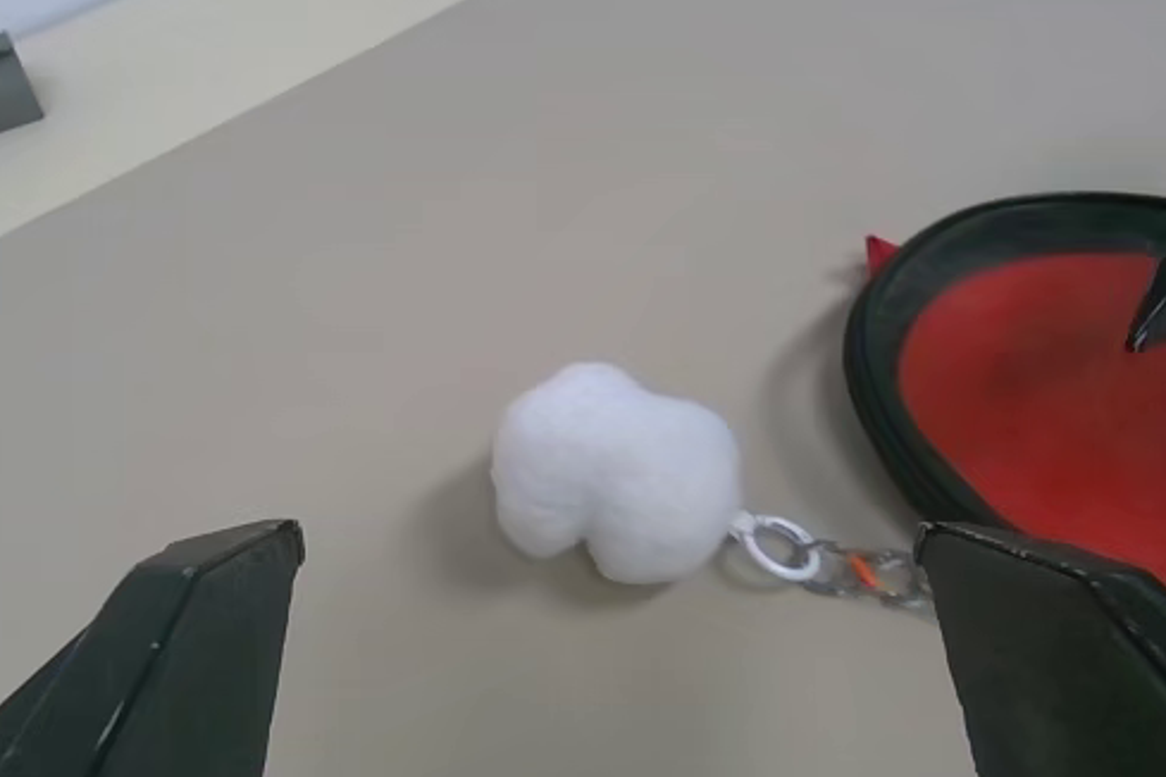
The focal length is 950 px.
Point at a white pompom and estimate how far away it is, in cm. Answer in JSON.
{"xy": [609, 465], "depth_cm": 22.9}
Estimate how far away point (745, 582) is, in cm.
23.9
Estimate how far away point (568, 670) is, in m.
0.23
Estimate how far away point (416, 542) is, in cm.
26.0
